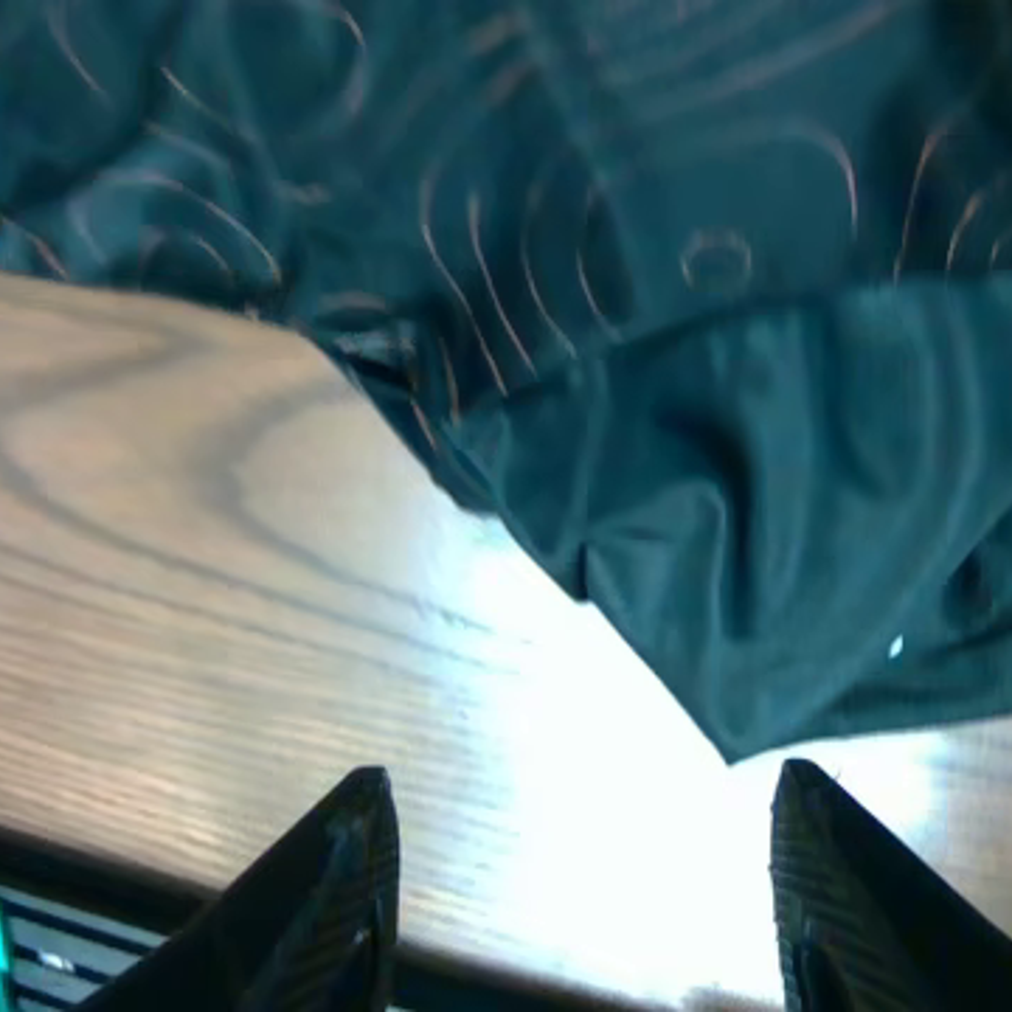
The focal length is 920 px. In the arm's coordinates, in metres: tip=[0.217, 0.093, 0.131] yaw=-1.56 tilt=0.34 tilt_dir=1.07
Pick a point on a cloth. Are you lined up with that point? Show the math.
Cloth: pixel (751, 268)
Where the gripper would land: (735, 527)
Error right in the image ≈ -0.001 m
Error up in the image ≈ 0.056 m
Image right, in the arm's axes = (cos(yaw), sin(yaw)) = (cos(-1.56), sin(-1.56)) = (0.011, -1.000)
Image up, in the arm's axes = (-sin(yaw), cos(yaw)) = (1.000, 0.011)
Move = error right × image right + error up × image up = -0.001 × (0.011, -1.000) + 0.056 × (1.000, 0.011) = (0.056, 0.002) m
Target = tip + move = (0.217, 0.093) + (0.056, 0.002) = (0.273, 0.095) m
Length of the move = √(0.056² + 0.002²) = 0.056 m
Lined up (within 0.02 m)? 0.056 ≥ 0.02, so no
